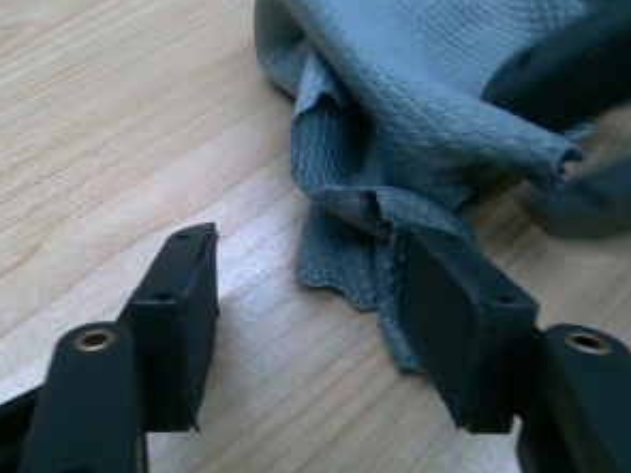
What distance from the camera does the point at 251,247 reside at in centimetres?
12.0

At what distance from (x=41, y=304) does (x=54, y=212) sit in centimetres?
2.8

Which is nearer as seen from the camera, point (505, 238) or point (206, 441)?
point (206, 441)

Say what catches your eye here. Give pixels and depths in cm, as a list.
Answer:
- grey cloth (420, 97): 8.6 cm

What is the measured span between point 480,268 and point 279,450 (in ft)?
0.18

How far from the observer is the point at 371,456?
96mm

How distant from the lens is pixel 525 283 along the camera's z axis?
121 mm

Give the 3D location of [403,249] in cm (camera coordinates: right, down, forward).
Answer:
(1.7, 0.3, 9.5)

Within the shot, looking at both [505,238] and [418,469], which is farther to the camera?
[505,238]

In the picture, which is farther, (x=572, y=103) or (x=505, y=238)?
(x=505, y=238)

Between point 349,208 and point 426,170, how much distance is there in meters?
0.02

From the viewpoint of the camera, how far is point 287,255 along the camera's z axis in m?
0.12

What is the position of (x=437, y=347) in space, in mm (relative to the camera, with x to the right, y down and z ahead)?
(20, 19, 81)

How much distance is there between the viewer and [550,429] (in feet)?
0.21

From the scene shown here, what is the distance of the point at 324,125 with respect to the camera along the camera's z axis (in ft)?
0.31

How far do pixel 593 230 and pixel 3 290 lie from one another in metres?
0.13

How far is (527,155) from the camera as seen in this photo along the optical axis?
0.266 feet

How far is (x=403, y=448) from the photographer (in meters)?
0.10
